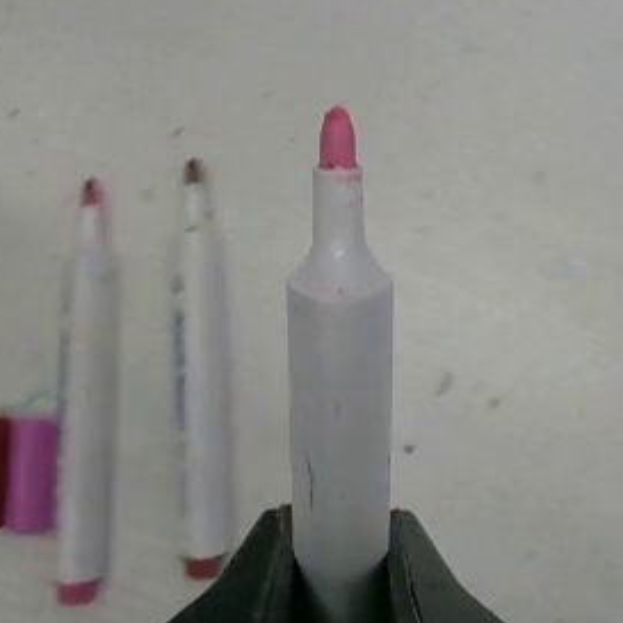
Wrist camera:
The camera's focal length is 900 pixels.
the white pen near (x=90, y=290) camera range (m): 0.23
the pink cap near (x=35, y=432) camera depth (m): 0.23
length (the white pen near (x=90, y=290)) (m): 0.11
